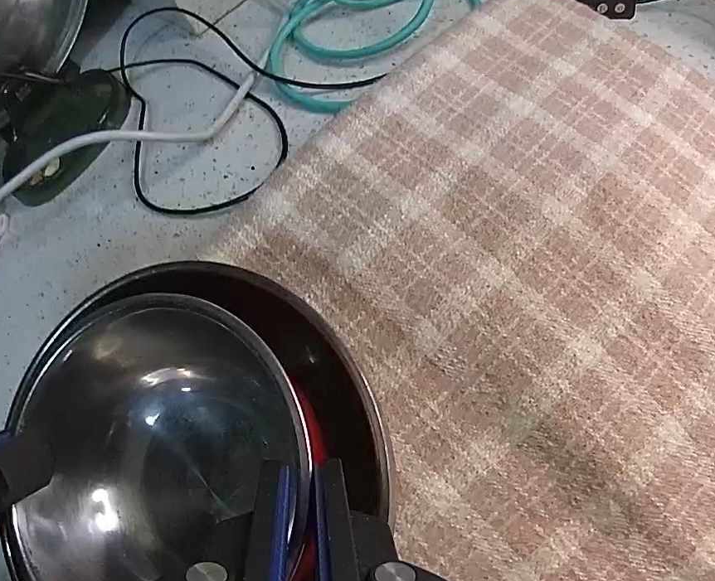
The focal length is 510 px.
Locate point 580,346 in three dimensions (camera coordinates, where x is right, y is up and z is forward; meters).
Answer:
(0.086, -0.020, 0.184)

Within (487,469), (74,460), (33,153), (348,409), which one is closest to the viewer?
(348,409)

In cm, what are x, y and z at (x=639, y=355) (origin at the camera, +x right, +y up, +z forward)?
(11.1, -2.3, 17.7)

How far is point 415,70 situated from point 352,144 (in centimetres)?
5.5

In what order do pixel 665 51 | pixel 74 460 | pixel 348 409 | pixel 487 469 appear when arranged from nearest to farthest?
1. pixel 348 409
2. pixel 74 460
3. pixel 487 469
4. pixel 665 51

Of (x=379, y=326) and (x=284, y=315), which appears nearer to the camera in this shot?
(x=284, y=315)

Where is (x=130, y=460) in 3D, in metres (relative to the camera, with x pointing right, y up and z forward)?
(-0.078, -0.058, 0.157)

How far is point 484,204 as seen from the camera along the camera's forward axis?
21.8 centimetres

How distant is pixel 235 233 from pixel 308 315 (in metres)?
0.116

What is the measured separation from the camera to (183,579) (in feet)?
0.229

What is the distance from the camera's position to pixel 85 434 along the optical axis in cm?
15.4

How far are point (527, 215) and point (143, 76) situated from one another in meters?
0.331

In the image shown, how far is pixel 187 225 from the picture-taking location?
296 millimetres

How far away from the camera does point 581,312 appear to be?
0.190m

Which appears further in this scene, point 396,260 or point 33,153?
point 33,153

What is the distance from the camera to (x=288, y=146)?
0.983 ft

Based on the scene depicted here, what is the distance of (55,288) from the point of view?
0.308 m

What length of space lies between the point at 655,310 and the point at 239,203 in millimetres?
221

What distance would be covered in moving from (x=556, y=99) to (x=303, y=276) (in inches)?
6.04

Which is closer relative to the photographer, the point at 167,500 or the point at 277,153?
the point at 167,500

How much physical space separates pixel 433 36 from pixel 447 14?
0.087ft

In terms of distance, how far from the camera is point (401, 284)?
0.213m

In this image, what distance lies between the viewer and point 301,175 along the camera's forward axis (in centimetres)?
24.1
